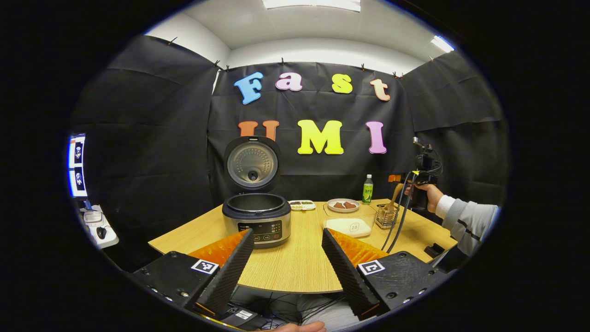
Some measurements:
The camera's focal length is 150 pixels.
distance camera to the spot at (320, 184): 1.06 m
distance camera to the spot at (310, 115): 1.05 m
distance camera to the spot at (302, 150): 1.05 m
